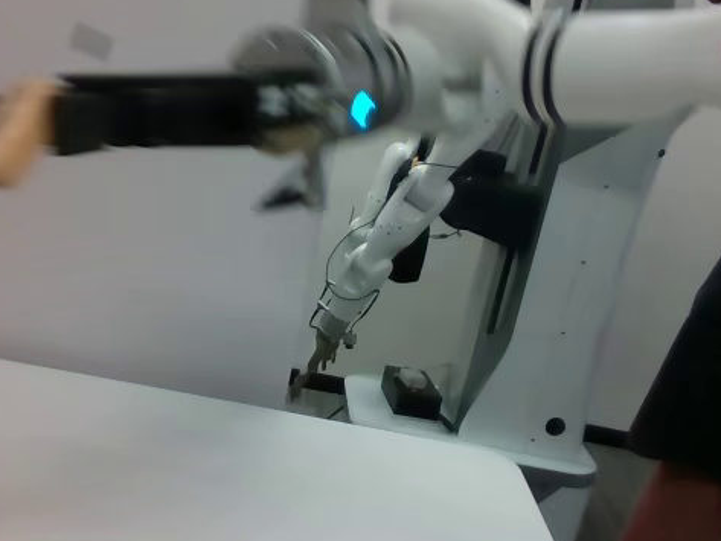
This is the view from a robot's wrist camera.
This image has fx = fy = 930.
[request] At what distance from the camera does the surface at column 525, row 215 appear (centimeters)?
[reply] 202.6
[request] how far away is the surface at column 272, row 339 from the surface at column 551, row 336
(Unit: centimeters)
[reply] 137.6
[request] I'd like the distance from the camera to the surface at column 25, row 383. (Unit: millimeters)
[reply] 714
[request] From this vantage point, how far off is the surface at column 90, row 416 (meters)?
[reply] 0.680
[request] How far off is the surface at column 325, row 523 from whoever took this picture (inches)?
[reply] 23.6
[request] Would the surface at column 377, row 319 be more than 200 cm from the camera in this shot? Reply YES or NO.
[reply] YES
